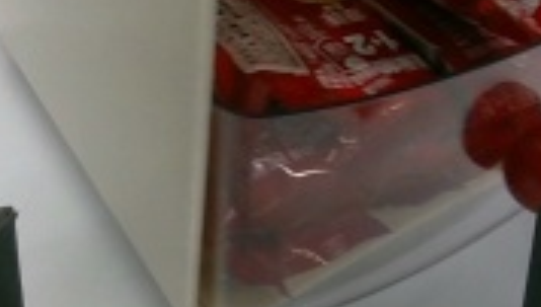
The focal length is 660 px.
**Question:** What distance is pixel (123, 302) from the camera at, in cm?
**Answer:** 15.7 cm.

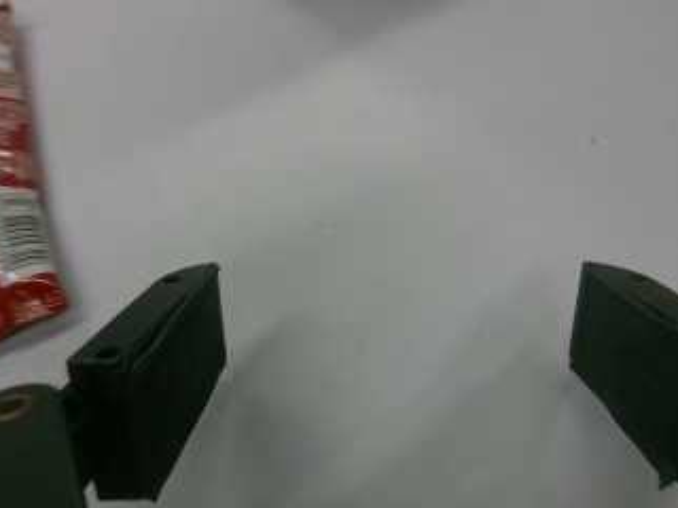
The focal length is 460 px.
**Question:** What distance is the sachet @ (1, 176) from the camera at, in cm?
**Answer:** 13.3 cm.

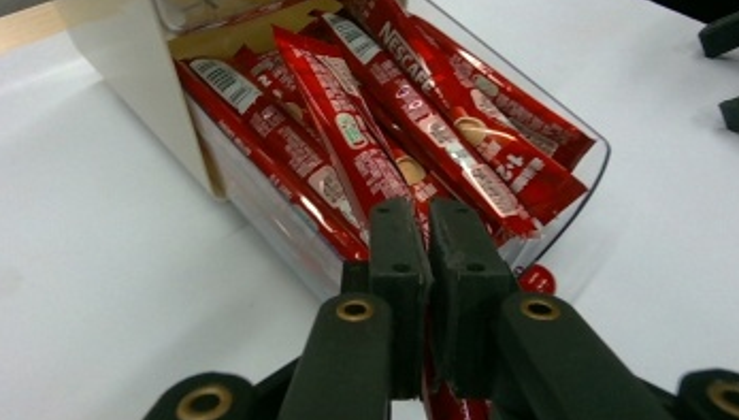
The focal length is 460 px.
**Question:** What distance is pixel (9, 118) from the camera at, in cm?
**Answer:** 27.4 cm.

